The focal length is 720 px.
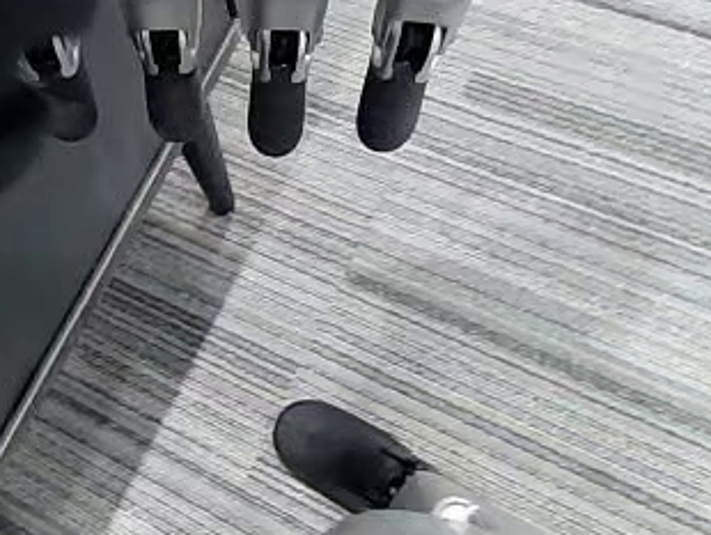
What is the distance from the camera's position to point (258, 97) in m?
0.175

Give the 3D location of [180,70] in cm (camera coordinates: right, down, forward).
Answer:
(-4.1, -4.6, 16.7)

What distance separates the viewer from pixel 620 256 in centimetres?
60.1

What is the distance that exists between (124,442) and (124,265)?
5.92 inches

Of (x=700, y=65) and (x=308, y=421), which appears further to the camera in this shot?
(x=700, y=65)

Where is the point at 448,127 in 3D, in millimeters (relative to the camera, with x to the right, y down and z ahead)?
(75, -117, 637)

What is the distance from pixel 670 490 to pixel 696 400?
67 millimetres

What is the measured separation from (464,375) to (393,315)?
0.069m

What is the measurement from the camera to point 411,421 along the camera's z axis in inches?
21.94

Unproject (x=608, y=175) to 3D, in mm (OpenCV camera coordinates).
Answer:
(195, -71, 623)

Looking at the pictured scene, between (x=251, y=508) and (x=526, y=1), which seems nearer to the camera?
(x=251, y=508)

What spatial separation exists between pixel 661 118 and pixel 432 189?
7.34 inches

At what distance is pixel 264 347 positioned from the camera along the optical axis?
57.5 centimetres

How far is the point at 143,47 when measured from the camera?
6.26 inches

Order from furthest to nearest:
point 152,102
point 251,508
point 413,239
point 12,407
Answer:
point 413,239 → point 251,508 → point 12,407 → point 152,102

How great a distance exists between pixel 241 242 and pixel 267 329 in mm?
80

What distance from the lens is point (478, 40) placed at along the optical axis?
2.174 feet

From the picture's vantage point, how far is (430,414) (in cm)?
55.9

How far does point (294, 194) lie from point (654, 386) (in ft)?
1.008

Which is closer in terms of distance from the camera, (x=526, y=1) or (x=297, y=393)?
(x=297, y=393)

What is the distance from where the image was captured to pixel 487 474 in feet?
1.793

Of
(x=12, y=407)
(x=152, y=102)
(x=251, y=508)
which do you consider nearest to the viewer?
(x=152, y=102)

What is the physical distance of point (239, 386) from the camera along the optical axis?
56.4 cm
